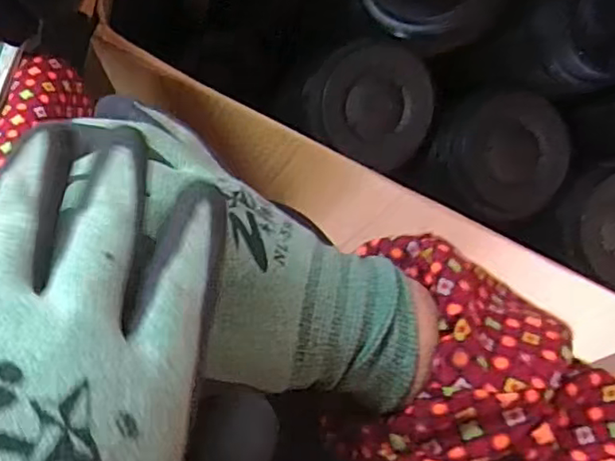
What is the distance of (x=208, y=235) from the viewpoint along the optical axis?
17.2 centimetres

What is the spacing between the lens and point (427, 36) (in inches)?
23.42

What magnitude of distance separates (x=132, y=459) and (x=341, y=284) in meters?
0.14

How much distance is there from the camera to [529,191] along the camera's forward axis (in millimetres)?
625

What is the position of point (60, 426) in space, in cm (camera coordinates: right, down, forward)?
(-5.0, 4.0, 11.3)

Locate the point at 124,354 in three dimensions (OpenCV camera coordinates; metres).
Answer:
(-0.043, 0.029, 0.133)

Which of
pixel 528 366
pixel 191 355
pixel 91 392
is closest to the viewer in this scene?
pixel 91 392

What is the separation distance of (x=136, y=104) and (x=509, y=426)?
20.9cm

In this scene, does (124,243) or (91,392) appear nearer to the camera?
(91,392)

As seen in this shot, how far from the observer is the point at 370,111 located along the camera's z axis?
0.59m

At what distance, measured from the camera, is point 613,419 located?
0.921ft

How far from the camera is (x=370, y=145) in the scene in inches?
23.67

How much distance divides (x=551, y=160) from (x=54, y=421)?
59.0cm

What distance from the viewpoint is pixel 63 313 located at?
0.432 feet

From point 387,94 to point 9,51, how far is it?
34.5cm

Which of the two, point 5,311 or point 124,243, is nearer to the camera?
point 5,311

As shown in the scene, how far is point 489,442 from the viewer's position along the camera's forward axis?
0.805ft

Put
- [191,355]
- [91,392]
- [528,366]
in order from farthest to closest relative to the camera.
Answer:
[528,366] > [191,355] > [91,392]

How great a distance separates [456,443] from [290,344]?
0.08 m

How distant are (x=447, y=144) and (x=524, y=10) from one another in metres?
0.13

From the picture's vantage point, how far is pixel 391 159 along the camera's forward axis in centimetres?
61.5

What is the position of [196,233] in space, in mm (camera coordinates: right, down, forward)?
(-33, 1, 171)
